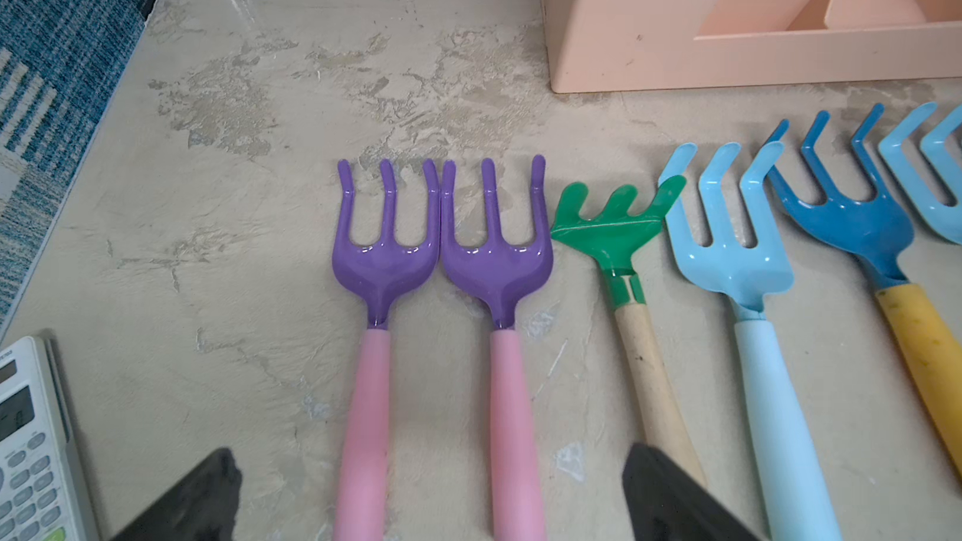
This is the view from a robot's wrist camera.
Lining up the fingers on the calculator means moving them 0.229m left and 0.135m down.
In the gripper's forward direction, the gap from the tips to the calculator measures 0.061m.
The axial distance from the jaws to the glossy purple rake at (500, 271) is 0.155m.
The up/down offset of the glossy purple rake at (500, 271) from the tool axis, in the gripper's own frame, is 0.039m down.
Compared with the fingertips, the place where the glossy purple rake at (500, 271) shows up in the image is higher.
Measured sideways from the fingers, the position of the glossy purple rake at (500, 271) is 0.038m right.
